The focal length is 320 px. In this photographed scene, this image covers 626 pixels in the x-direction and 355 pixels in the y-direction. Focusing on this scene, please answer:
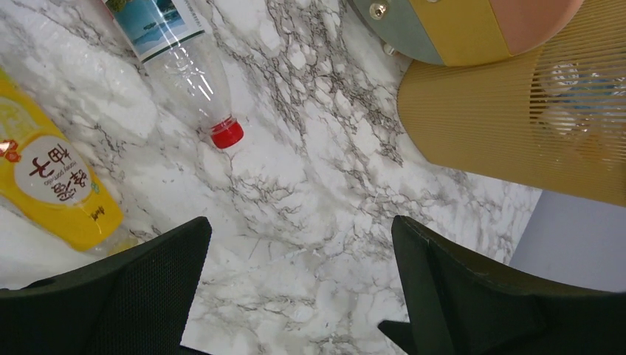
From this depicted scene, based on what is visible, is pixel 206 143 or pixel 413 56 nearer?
pixel 206 143

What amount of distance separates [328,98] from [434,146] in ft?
0.645

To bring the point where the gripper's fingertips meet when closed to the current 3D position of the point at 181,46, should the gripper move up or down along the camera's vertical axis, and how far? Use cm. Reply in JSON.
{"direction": "up", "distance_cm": 13.0}

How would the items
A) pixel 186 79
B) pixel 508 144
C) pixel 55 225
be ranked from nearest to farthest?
pixel 55 225
pixel 186 79
pixel 508 144

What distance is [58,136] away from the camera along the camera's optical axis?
9.48 inches

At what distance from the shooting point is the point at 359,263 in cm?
52.2

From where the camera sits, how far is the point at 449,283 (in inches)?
3.53

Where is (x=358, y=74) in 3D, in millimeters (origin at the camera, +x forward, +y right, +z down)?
(455, 60, -153)

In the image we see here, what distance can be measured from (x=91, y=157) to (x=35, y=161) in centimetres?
7.1

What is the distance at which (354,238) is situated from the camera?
0.506 metres

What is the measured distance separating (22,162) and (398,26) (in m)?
0.397

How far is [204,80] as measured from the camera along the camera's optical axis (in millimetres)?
293

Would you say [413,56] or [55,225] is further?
[413,56]

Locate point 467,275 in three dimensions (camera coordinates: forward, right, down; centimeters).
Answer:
(8.0, 3.8, 2.3)

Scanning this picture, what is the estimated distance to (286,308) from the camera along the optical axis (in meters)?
0.452

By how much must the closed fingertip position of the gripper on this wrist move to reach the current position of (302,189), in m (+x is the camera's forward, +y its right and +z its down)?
(0.285, -0.011, -0.008)

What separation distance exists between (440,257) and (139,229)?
318 millimetres

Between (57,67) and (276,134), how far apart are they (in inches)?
8.55

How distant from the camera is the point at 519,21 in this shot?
31.1 centimetres

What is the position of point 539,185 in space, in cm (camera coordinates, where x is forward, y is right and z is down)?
(42.7, 30.2, 0.5)

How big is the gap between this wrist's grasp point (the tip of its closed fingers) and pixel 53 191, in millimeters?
204

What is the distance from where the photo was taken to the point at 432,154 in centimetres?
54.2

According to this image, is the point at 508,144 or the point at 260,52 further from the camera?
the point at 508,144

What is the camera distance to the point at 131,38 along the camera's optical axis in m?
0.258

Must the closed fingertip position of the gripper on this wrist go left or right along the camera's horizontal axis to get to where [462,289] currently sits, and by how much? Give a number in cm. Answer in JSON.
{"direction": "right", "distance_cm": 4.5}

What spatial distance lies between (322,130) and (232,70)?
142 millimetres

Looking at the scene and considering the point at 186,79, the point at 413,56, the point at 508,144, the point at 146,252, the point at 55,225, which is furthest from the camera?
the point at 413,56
